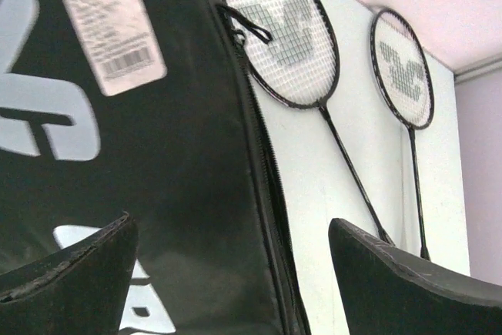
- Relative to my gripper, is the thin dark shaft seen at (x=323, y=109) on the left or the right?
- Right
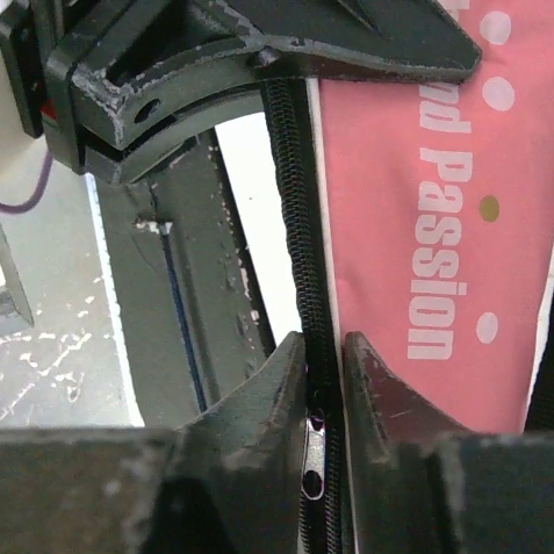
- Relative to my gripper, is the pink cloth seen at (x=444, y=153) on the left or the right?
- Right
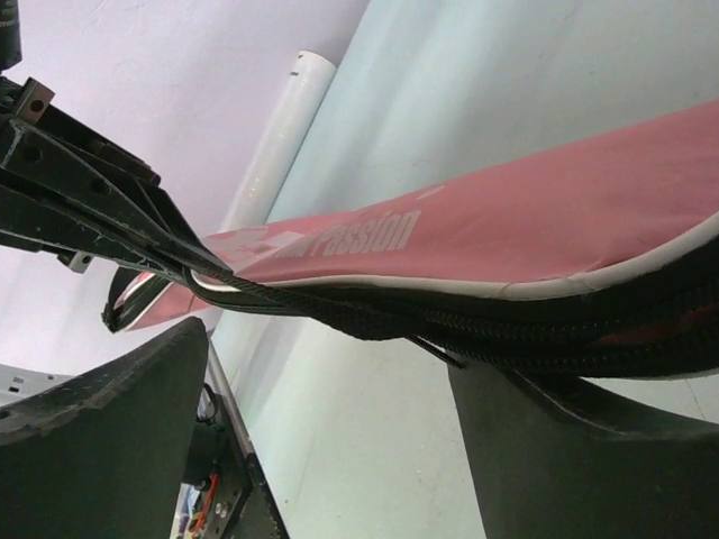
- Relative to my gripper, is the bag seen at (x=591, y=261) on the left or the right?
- Right
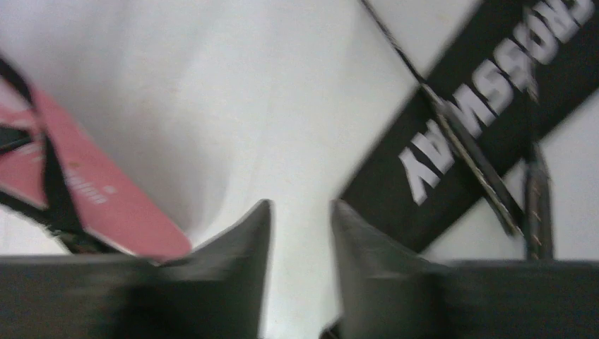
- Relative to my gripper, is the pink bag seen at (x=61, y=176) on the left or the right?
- Left
